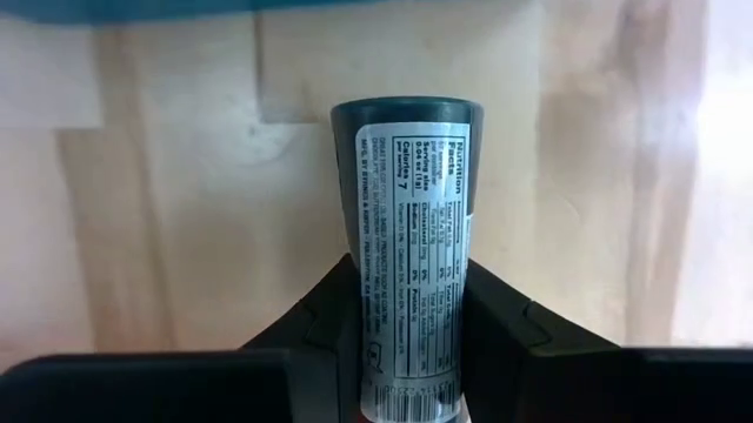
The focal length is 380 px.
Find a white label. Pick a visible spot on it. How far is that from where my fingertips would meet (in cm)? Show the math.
Where the fingertips would meet: at (411, 272), depth ≈ 10.9 cm
White label: at (414, 153), depth ≈ 7.3 cm
Forward = object depth - fingertip depth = 7.3 - 10.9 = -3.6 cm
Right of the fingertips ≈ -0.3 cm
Down from the fingertips ≈ -2.9 cm
Straight-line distance = √(forward² + right² + down²) = √((-3.6)² + (-0.3)² + (-2.9)²) = 4.6 cm
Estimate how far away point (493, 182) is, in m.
0.125
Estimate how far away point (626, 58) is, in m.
0.124
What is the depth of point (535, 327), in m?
0.065
